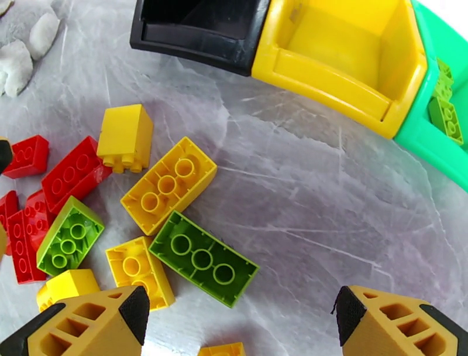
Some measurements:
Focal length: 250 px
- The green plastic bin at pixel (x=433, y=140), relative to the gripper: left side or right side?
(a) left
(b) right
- (b) right
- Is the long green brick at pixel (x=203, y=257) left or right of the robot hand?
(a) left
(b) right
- (a) left
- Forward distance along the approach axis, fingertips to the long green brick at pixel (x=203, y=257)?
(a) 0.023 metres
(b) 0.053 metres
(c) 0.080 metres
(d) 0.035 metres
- (b) 0.053 metres
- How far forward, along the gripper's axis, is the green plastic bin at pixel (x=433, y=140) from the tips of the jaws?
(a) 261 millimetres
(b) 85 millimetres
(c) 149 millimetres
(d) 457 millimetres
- (b) 85 millimetres
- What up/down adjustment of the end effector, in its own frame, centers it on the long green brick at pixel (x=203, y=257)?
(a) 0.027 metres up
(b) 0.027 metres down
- (b) 0.027 metres down
